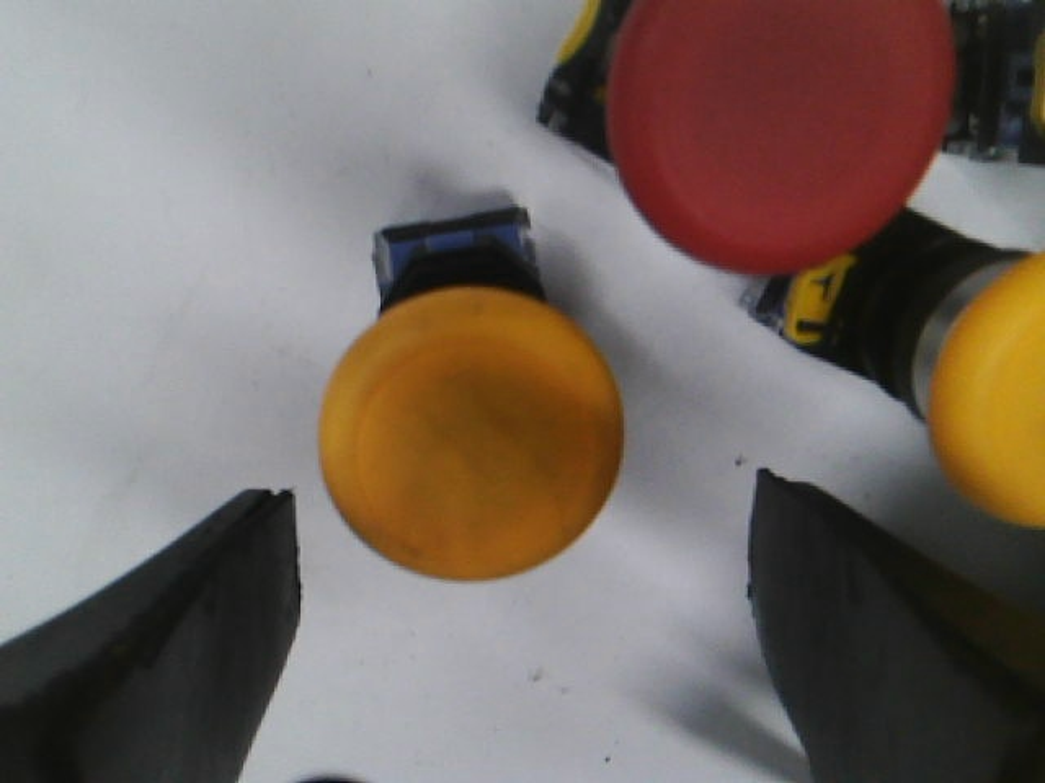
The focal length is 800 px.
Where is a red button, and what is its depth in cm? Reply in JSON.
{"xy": [782, 123], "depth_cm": 8.9}
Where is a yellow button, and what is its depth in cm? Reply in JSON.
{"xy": [471, 431], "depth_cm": 9.7}
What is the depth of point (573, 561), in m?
0.193
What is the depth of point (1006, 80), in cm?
14.1
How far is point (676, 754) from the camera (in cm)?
21.3
